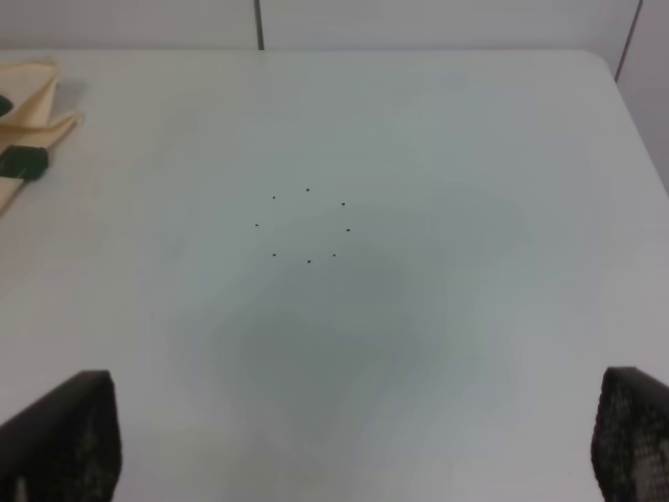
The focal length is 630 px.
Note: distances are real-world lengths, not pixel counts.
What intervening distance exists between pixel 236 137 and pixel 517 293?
281 millimetres

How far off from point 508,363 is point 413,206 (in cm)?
15.8

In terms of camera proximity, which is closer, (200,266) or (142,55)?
(200,266)

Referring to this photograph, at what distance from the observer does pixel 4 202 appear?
0.51 meters

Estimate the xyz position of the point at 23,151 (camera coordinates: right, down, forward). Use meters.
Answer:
(-0.262, -0.084, 0.539)

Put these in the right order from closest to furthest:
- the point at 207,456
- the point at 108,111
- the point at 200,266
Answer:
the point at 207,456, the point at 200,266, the point at 108,111

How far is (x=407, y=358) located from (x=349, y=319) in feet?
0.16

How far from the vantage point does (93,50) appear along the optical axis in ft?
2.20

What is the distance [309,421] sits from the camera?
0.39m

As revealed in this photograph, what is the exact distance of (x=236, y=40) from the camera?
0.68 metres

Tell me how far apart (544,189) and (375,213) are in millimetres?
146

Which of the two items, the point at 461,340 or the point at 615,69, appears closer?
the point at 461,340

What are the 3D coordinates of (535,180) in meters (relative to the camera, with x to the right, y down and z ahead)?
(0.169, -0.061, 0.545)

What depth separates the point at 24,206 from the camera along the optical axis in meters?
0.51

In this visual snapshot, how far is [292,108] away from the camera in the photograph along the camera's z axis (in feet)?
1.98

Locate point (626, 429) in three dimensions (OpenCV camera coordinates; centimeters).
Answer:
(4.7, 2.9, 10.5)

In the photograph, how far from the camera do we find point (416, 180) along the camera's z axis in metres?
0.54

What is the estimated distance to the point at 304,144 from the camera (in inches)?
22.42

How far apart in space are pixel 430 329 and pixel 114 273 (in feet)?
0.76

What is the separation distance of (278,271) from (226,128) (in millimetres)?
178

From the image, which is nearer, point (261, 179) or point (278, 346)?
point (278, 346)

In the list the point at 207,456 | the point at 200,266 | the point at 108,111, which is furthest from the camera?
the point at 108,111

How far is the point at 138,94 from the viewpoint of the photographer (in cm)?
61.4
